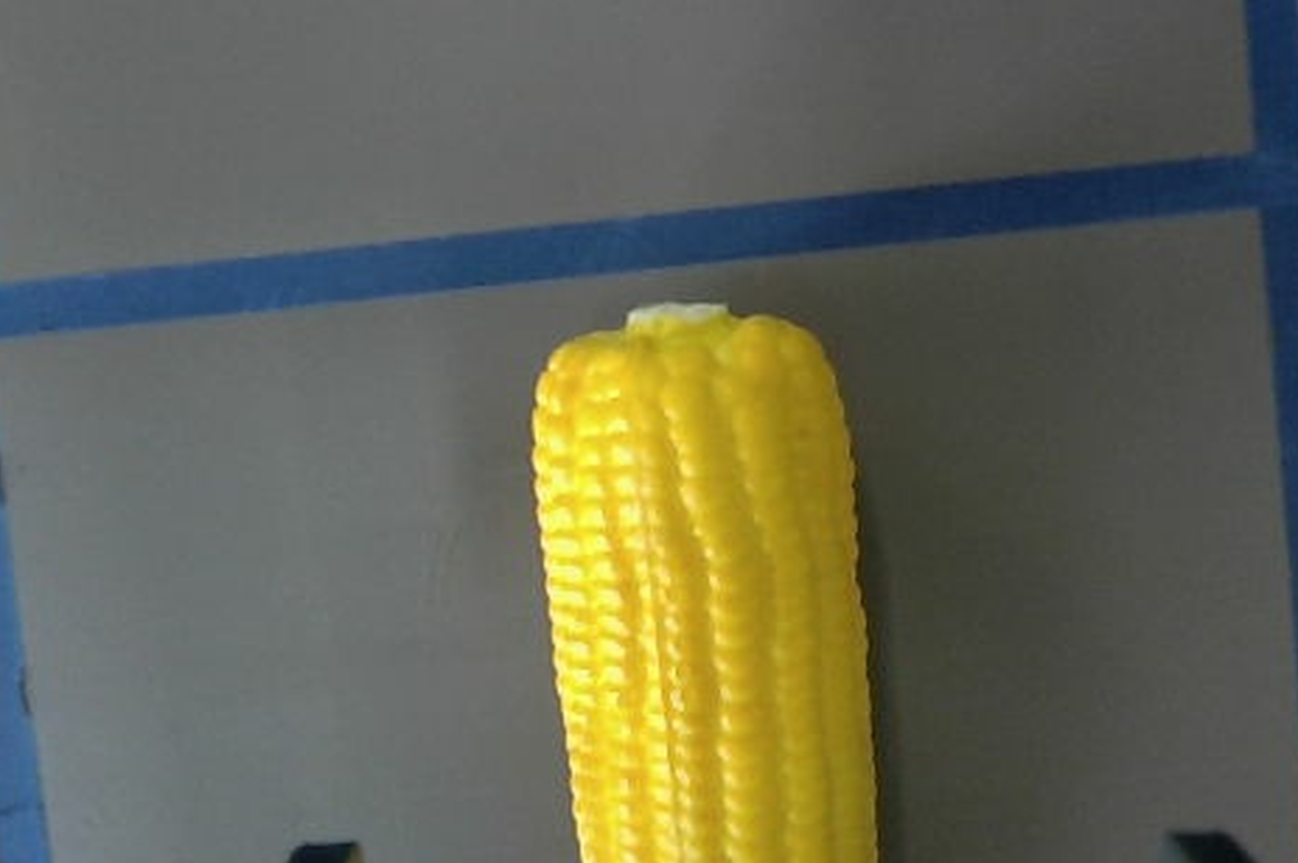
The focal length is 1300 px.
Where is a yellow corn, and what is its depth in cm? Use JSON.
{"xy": [693, 460], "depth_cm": 19.5}
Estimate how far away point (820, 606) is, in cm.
20.2
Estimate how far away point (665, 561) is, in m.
0.194
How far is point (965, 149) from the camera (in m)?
0.227
